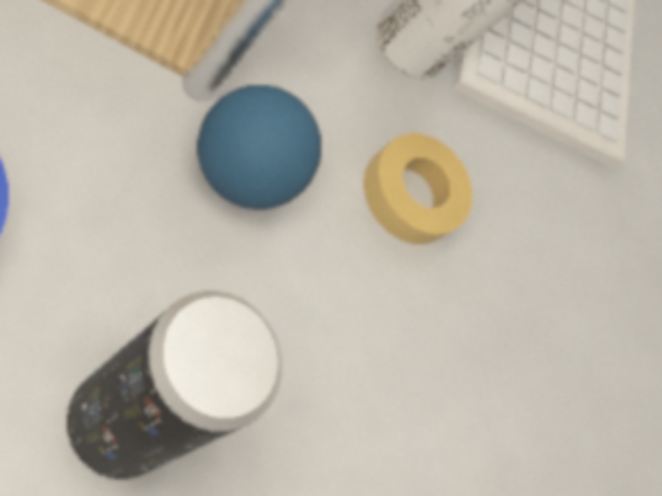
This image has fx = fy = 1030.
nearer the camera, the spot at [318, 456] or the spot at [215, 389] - The spot at [215, 389].
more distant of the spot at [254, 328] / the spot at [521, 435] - The spot at [521, 435].
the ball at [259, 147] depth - 50.9 cm.
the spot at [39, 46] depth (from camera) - 53.8 cm.
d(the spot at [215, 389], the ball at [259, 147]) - 16.7 cm.
